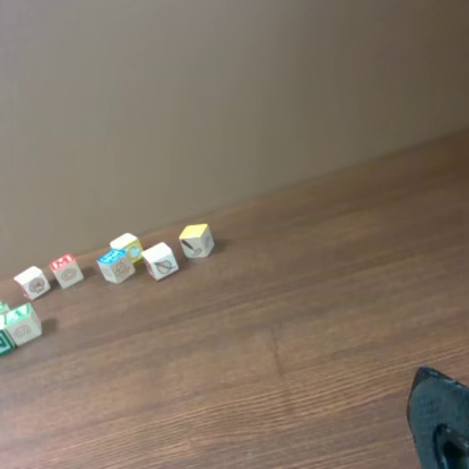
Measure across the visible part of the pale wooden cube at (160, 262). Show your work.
Real size ≈ 3.9 cm
Edge pixels: (153, 246), (167, 275)
Apparent size = √((167 - 153)² + (275 - 246)²) = 32 px
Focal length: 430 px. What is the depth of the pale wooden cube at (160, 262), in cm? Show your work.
Distance from the camera = focal length · real size / apparent size = 430 · 3.9 / 32 = 52.4 cm
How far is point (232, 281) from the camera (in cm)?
46.3
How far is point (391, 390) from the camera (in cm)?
29.0
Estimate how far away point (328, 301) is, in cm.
38.8
